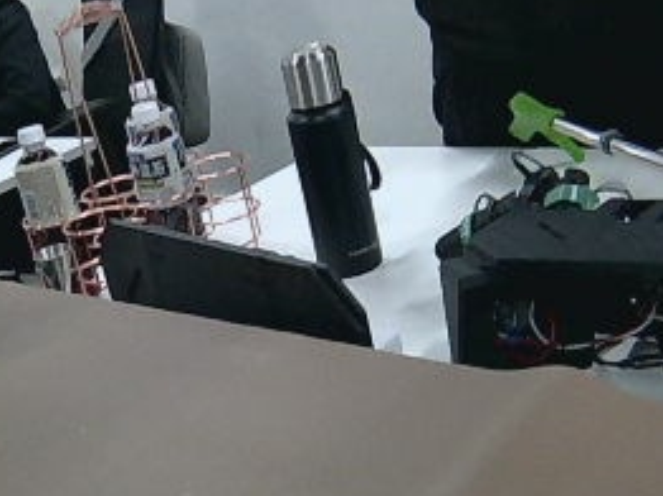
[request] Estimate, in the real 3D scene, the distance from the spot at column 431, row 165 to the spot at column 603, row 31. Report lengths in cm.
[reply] 25.9
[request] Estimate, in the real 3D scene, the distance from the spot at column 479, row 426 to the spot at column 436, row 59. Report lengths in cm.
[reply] 98.3
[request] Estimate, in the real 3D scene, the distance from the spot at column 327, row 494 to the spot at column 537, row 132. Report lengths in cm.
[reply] 86.4
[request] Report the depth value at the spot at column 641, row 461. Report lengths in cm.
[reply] 65.6
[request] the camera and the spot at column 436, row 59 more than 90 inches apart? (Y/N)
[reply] N.
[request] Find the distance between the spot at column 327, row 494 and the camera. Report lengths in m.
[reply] 0.686
